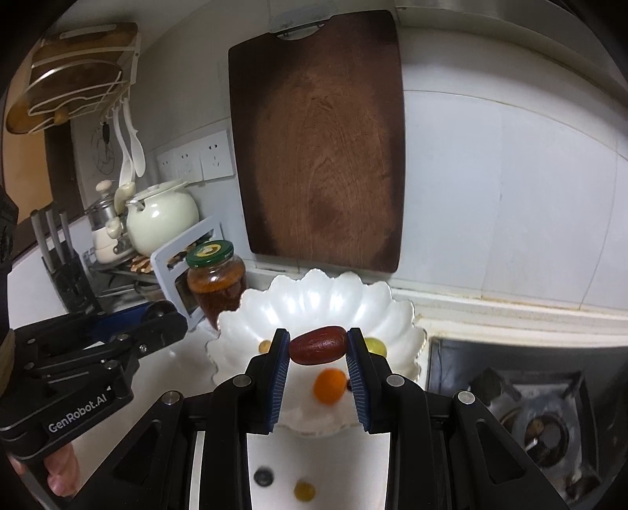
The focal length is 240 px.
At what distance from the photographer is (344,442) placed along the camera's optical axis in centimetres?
22.6

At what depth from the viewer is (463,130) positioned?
238mm

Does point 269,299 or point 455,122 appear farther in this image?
point 269,299

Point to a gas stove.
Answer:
[526,412]

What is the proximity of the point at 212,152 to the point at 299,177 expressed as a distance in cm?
20.5

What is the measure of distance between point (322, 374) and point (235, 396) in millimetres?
218

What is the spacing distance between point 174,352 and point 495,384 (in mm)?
491

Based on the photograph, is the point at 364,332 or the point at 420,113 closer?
the point at 420,113

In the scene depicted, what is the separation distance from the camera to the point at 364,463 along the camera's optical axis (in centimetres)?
19.9

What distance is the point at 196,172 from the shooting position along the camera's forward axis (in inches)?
16.98

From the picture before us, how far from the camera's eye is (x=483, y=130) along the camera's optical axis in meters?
0.225

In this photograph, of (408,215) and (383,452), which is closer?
(383,452)

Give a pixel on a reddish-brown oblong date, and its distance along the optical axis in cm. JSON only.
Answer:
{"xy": [318, 345], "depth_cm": 11.6}

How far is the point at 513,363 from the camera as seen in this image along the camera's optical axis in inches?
10.27

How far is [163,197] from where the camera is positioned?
36.0 centimetres

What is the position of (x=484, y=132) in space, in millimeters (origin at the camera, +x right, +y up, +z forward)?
(222, 182, 225)

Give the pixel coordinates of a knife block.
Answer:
(64, 270)

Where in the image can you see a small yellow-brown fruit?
(263,346)

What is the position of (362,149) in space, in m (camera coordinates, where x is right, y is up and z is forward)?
(0.058, 0.155, 0.282)

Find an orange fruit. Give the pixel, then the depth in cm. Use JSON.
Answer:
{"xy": [329, 386], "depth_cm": 25.2}

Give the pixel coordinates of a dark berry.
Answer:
(263, 478)

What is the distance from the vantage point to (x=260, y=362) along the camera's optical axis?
0.089 meters

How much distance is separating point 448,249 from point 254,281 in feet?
1.251
